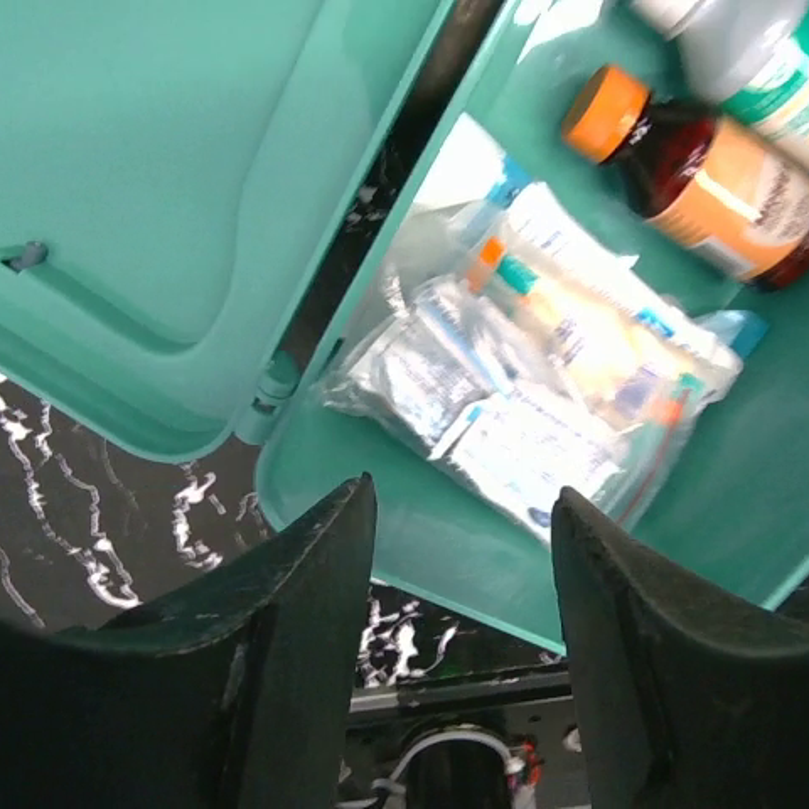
Query: Relative to the gripper, is the white bottle at (804, 71) on the left?
Result: no
Query: Fingertips to the orange-capped brown bottle at (737, 203), what's the distance in inches? Tell me briefly.
Result: 5.9 inches.
Query: The white bottle at (804, 71): still ahead of the fingertips after they advance 3.8 inches in the direction they face?
Result: yes
